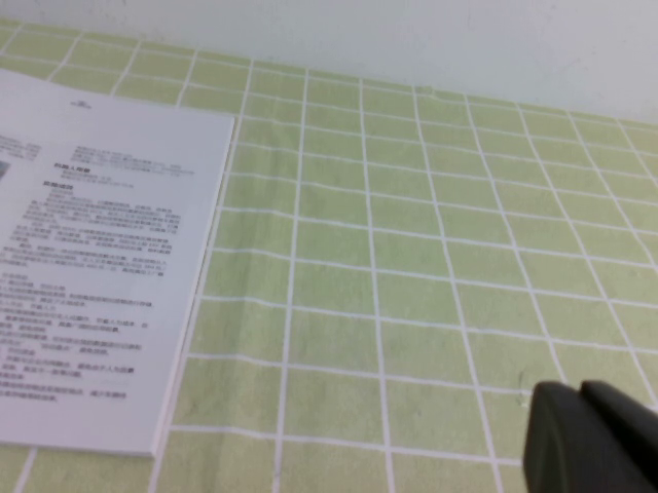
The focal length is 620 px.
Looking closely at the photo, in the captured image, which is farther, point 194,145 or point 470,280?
point 194,145

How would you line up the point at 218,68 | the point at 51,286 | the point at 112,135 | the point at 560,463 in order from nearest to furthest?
the point at 560,463 < the point at 51,286 < the point at 112,135 < the point at 218,68

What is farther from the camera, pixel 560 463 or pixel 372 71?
pixel 372 71

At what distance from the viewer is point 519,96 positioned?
59.6 cm

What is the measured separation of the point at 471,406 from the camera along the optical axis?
0.31 meters

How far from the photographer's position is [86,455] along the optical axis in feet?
0.84

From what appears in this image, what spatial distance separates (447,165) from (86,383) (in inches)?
12.50

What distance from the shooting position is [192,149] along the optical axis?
437mm

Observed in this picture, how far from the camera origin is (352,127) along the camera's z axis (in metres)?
0.51

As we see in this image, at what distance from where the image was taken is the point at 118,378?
284 mm

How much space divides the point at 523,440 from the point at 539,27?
1.300ft

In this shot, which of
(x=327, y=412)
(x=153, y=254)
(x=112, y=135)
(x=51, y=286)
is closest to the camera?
(x=327, y=412)

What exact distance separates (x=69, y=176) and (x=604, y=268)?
1.148ft

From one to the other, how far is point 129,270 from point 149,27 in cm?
30.4

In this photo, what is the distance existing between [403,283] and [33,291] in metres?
0.20

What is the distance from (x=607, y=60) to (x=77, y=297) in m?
0.50

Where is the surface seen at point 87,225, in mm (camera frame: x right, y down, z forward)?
(-135, -20, 355)

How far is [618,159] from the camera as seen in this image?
0.55 m

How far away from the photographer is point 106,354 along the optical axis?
29.2 centimetres

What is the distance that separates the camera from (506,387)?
32.5 centimetres

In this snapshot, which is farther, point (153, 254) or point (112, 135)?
point (112, 135)

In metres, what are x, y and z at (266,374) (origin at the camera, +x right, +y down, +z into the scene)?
(-0.029, 0.055, 0.302)

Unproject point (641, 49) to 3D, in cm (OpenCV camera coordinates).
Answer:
(28.3, -19.0, 56.8)
